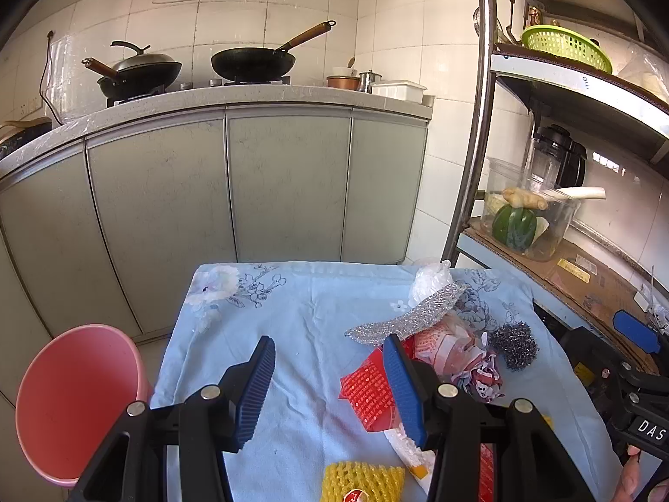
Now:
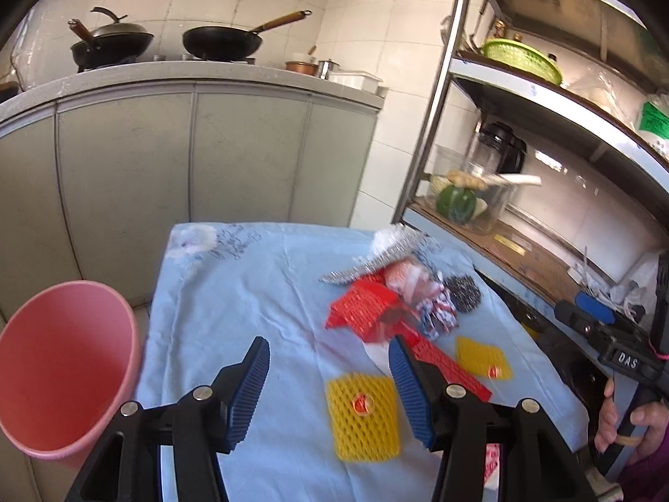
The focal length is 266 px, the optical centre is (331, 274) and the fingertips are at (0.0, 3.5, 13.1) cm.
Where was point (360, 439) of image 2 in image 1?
out of view
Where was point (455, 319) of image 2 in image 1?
[498, 389]
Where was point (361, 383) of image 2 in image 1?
[359, 476]
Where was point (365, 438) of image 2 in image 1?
out of view
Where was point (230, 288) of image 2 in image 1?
[243, 342]
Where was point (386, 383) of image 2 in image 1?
[391, 477]
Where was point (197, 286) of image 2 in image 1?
[209, 339]
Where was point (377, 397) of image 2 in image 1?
[374, 495]
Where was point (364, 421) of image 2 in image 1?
out of view
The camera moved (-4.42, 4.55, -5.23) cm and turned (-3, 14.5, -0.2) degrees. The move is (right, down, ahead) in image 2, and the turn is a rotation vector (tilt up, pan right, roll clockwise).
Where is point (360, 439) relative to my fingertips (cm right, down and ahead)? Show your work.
Match in image 1: out of view, so can't triangulate
Estimated depth: about 16.8 cm
Right of the camera: about 2.1 cm
Down from the camera: about 12.1 cm
Offset = (right, down, depth) - fingertips = (2.1, 12.1, 16.8) - (0.0, 3.5, 13.1) = (2.1, 8.6, 3.7) cm
Is that point where the fingertips would close? no
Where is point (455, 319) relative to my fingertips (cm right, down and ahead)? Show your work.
Match in image 1: (498, 389)
Lens distortion: too large to triangulate
Estimated depth: about 28.9 cm
Right of the camera: about 14.8 cm
Down from the camera: about 5.3 cm
Offset = (right, down, depth) - fingertips = (14.8, 5.3, 28.9) - (0.0, 3.5, 13.1) = (14.8, 1.8, 15.8) cm
Is that point where the fingertips would close? no
